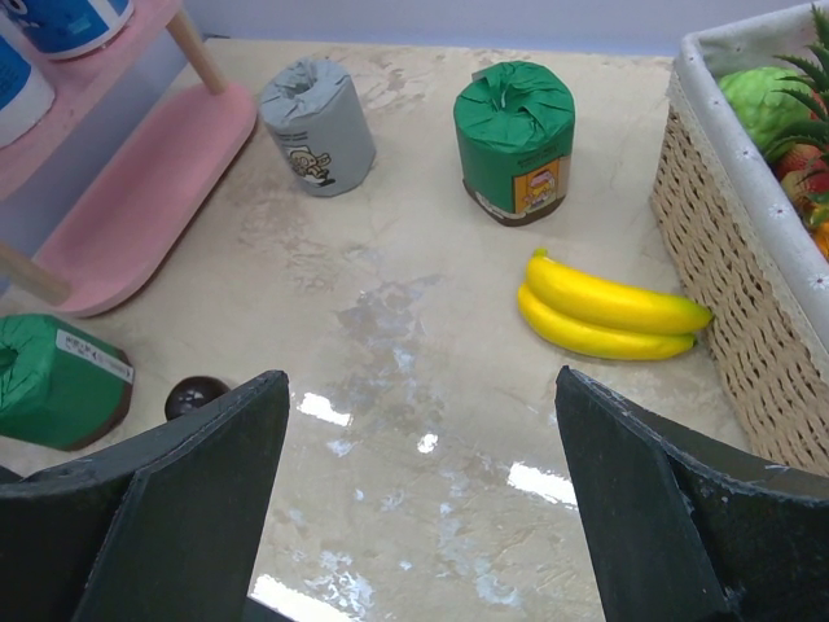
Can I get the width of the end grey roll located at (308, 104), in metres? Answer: About 0.099 m, judging by the image.
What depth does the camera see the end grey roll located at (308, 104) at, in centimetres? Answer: Roughly 52.5 cm.
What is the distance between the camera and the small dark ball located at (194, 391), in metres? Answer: The small dark ball located at (194, 391) sits about 0.467 m away.
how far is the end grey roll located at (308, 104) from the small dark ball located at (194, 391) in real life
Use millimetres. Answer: Just about 309 mm.
